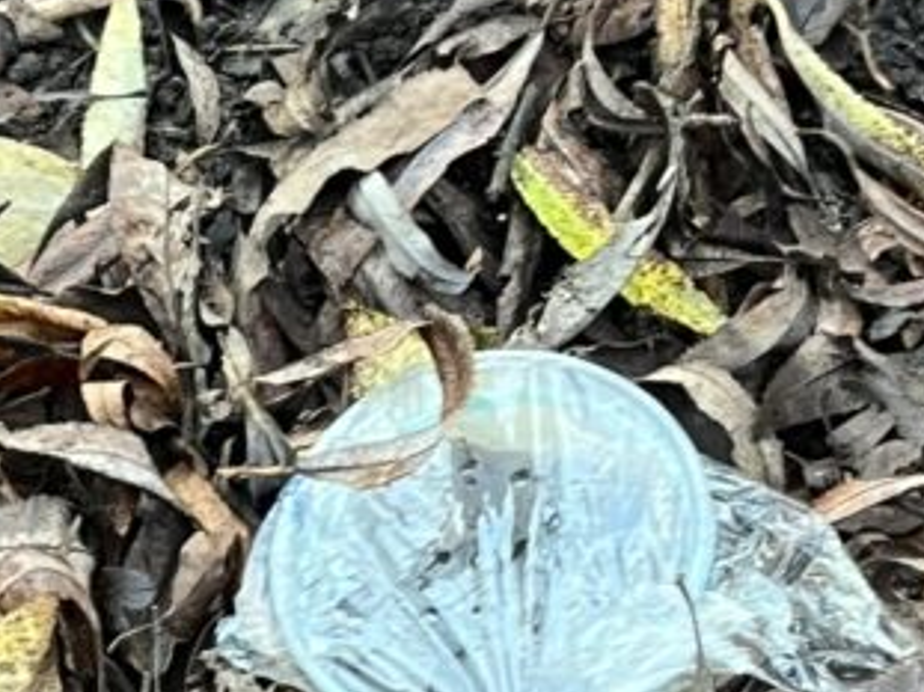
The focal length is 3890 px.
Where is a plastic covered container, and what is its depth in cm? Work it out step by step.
Pixel: (533, 574)
Endpoints: (248, 574), (860, 574)
Apparent size = 860 − 248 = 612 px
Real size ≈ 12.1 cm
Depth = focal length × real size ÷ apparent size = 3890 × 12.1 ÷ 612 = 76.9 cm
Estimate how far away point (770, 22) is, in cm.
81.3
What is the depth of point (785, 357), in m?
0.79
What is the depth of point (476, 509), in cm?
77.6
